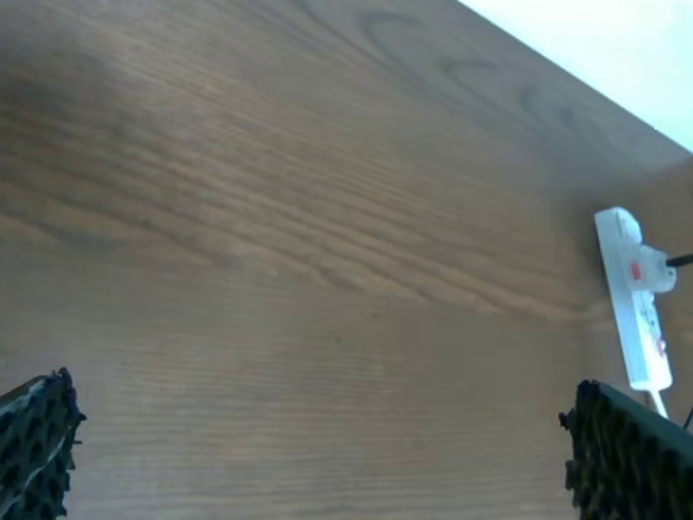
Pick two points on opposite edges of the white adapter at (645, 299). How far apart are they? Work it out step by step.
Actual size ≈ 20.2 cm
Endpoints: (628, 212), (664, 388)
Size in the image = √((664 − 628)² + (388 − 212)²) = 180 px
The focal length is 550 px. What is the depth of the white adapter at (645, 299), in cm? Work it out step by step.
Depth = focal length × actual size ÷ size in the image = 550 × 20.2 ÷ 180 = 61.7 cm
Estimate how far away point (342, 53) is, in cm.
46.3
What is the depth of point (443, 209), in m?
0.48
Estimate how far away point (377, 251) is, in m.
0.42
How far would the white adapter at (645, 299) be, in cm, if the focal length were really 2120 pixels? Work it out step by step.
Depth = focal length × actual size ÷ size in the image = 2120 × 20.2 ÷ 180 = 237.9 cm
